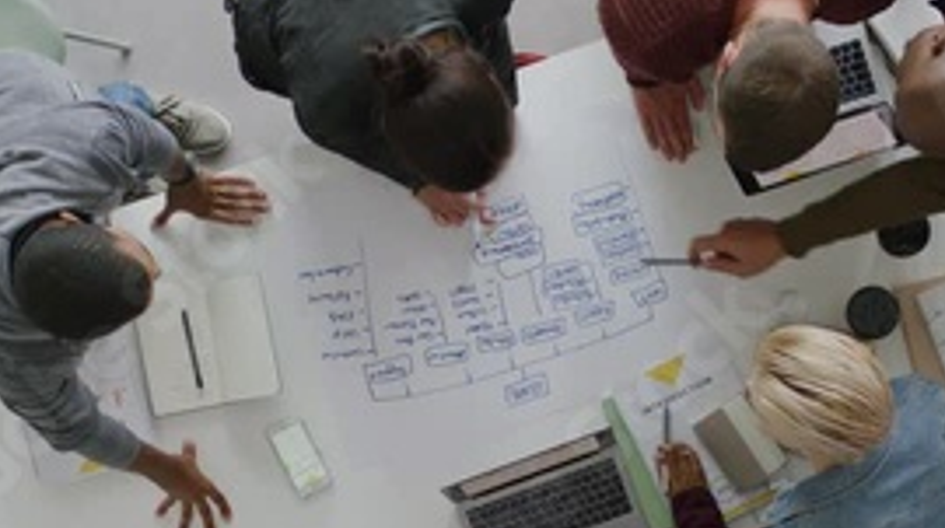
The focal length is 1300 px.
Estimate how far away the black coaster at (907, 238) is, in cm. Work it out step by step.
Opposite edges: (878, 245), (932, 231)
Actual size parallel to the image plane ≈ 9.0 cm
Apparent size = sqrt((932 - 878)^2 + (245 - 231)^2) = 56 px
Distance from the camera = focal length * actual size / apparent size = 1300 * 9.0 / 56 = 208.9 cm
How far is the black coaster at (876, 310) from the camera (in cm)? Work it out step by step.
Opposite edges: (844, 313), (901, 313)
Actual size parallel to the image plane ≈ 9.1 cm
Apparent size = 901 - 844 = 57 px
Distance from the camera = focal length * actual size / apparent size = 1300 * 9.1 / 57 = 207.5 cm
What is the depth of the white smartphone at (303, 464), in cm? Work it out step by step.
Opposite edges: (282, 423), (318, 494)
Actual size parallel to the image plane ≈ 13.0 cm
Apparent size = sqrt((318 - 282)^2 + (494 - 423)^2) = 80 px
Distance from the camera = focal length * actual size / apparent size = 1300 * 13.0 / 80 = 211.2 cm
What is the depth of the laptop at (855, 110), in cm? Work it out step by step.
Opposite edges: (818, 25), (818, 173)
Actual size parallel to the image plane ≈ 24.2 cm
Apparent size = 173 - 25 = 148 px
Distance from the camera = focal length * actual size / apparent size = 1300 * 24.2 / 148 = 212.6 cm
